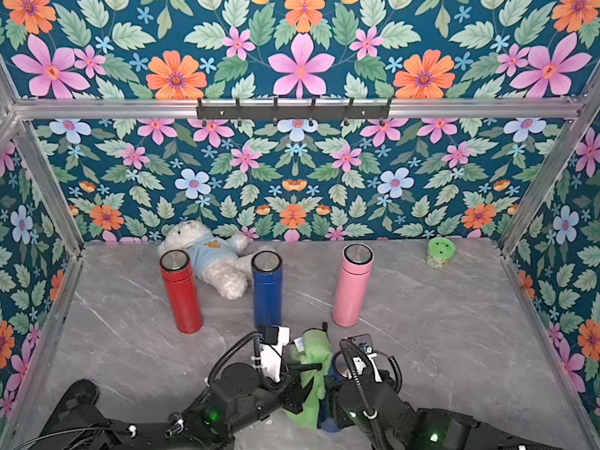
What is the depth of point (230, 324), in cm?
105.6
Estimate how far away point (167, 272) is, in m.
0.89
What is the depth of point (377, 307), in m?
1.09
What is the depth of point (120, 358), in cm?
100.0
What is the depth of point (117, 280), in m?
1.16
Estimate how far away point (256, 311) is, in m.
1.01
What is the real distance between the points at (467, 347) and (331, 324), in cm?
31.0
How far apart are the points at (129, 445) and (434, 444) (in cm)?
35.8
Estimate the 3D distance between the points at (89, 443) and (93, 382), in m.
0.49
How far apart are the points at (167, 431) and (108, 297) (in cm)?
63.2
